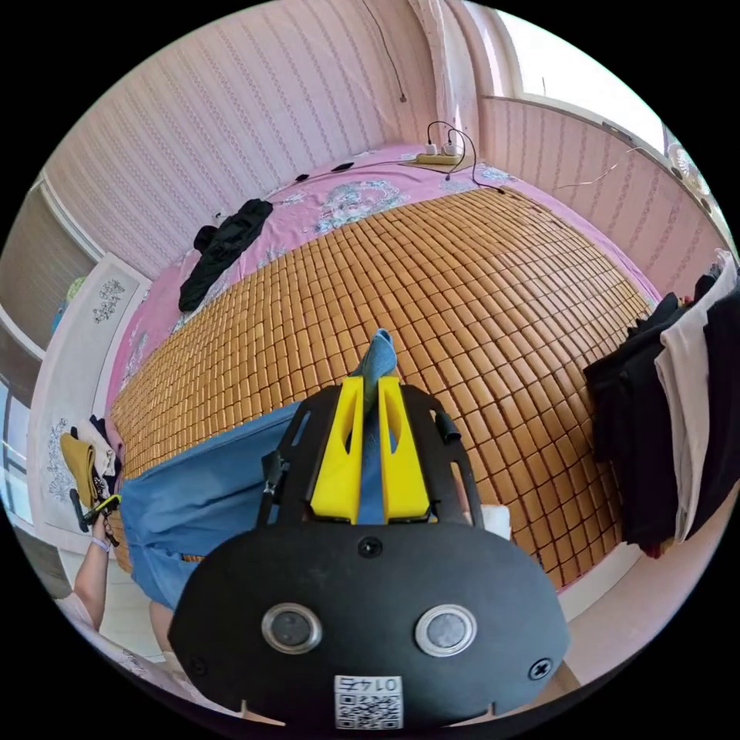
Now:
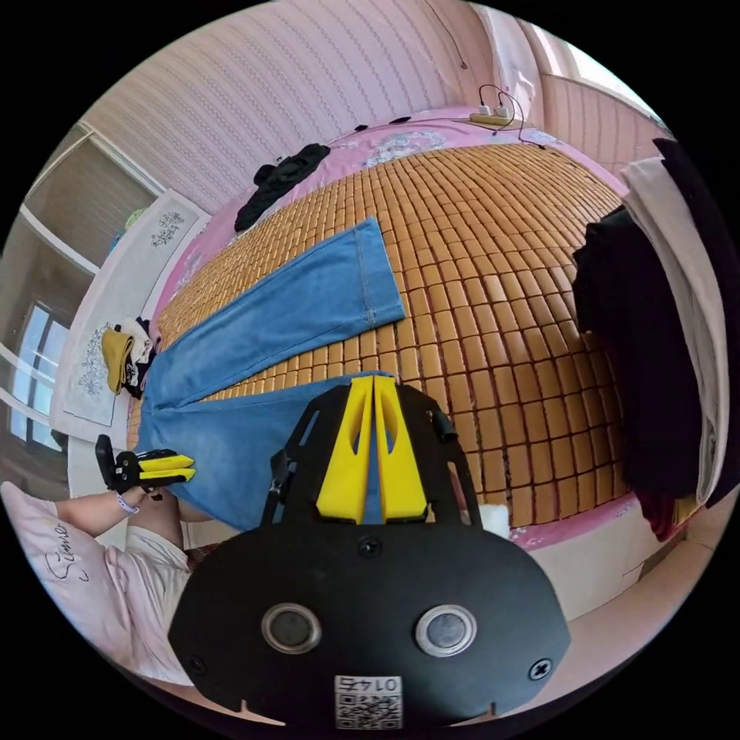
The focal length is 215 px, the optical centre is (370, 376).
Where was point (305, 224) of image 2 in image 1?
[267, 317]
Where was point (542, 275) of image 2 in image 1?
[549, 383]
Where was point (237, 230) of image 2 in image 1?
[183, 311]
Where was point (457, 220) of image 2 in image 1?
[454, 320]
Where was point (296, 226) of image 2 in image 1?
[255, 318]
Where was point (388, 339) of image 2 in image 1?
hidden
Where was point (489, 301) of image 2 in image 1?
[509, 428]
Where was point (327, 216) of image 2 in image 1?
[293, 308]
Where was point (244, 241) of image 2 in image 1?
[194, 328]
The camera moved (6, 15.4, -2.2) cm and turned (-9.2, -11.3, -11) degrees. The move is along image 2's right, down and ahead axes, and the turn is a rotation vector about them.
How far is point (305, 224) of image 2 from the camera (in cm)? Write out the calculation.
Match in image 1: (267, 317)
Lens distortion: too large to triangulate
Depth by eye ≈ 45.0 cm
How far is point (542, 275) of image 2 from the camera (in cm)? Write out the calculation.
Match in image 1: (549, 383)
Lens distortion: too large to triangulate
Depth by eye ≈ 20.5 cm
